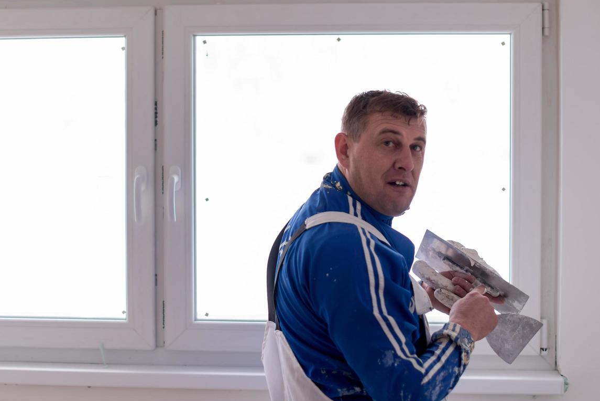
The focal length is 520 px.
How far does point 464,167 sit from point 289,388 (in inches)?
36.6

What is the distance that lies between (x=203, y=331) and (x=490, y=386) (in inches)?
34.8

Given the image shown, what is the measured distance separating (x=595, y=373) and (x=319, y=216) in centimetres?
114

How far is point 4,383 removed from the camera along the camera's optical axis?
1683 millimetres

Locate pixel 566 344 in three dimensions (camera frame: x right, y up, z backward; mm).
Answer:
(795, -428, -1580)

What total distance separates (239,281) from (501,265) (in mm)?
828

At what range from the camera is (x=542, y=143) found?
5.26 feet

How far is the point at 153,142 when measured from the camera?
5.46ft

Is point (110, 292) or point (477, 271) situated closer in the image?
point (477, 271)

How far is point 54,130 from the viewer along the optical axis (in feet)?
5.68

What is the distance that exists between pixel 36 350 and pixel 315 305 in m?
1.22

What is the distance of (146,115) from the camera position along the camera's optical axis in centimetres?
165

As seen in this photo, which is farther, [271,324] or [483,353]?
[483,353]

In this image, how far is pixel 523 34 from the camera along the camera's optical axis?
1577 mm

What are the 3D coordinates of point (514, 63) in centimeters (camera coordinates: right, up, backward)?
(65, 42, -159)

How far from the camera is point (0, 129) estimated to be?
5.70 feet

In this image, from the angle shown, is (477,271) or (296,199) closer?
(477,271)

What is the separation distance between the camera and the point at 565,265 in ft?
5.14

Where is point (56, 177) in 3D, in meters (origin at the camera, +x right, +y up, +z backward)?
(-0.81, 0.08, -1.74)

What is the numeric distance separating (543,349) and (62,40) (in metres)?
1.81

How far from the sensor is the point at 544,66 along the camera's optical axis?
1.60 meters
